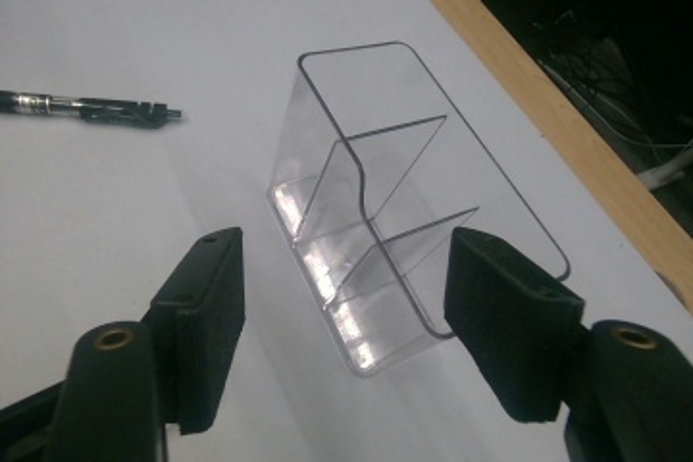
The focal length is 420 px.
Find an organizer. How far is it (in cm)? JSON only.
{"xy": [387, 178], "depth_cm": 21.5}
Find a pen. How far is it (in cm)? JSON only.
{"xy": [104, 110], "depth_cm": 25.5}
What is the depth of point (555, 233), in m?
0.304
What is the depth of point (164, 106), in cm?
26.5
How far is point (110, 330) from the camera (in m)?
0.066
